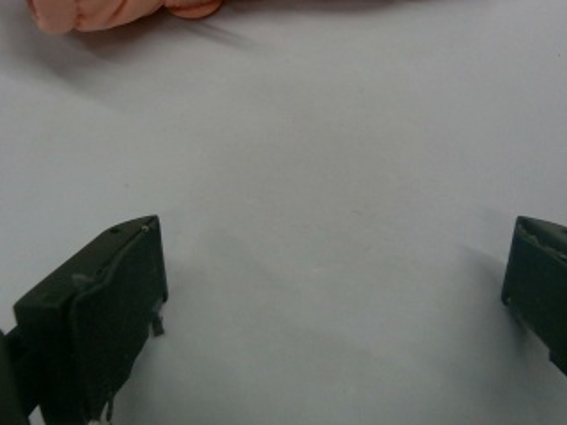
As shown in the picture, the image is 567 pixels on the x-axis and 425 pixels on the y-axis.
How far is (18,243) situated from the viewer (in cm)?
11.7

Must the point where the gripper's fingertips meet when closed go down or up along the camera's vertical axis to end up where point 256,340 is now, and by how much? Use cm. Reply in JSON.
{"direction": "down", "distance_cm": 2.8}

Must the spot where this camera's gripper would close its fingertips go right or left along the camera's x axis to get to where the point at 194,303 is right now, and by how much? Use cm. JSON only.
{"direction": "left", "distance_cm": 3.9}

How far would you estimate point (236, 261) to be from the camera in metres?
0.12

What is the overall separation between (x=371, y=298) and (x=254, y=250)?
0.04m

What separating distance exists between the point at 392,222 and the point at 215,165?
0.06m

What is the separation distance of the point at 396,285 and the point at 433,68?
8.5cm

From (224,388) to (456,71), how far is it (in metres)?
0.13

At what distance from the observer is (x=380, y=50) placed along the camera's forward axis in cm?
14.7

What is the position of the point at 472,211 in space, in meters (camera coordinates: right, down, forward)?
(0.061, 0.000, 0.121)

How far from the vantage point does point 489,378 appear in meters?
0.10

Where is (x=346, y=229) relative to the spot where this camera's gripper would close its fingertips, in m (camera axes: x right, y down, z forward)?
(0.006, -0.001, 0.007)

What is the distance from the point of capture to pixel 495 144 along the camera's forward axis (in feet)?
0.42

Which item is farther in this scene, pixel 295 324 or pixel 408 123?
pixel 408 123

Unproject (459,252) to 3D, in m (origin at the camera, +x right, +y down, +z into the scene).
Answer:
(0.054, 0.012, 0.116)

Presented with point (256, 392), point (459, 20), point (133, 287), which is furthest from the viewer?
point (459, 20)

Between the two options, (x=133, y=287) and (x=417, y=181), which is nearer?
(x=133, y=287)

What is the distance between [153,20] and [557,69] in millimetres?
162

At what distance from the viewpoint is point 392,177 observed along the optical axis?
12.3 cm

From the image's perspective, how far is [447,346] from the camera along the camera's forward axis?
0.10m

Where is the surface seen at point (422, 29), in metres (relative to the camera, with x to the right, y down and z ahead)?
(0.056, -0.074, 0.152)

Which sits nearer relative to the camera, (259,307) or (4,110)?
(259,307)

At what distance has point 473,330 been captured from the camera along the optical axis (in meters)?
0.11

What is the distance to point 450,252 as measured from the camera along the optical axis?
0.12m

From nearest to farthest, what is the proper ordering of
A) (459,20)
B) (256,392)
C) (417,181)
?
(256,392), (417,181), (459,20)

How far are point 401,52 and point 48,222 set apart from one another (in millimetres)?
138

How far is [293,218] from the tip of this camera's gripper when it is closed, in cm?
1.4
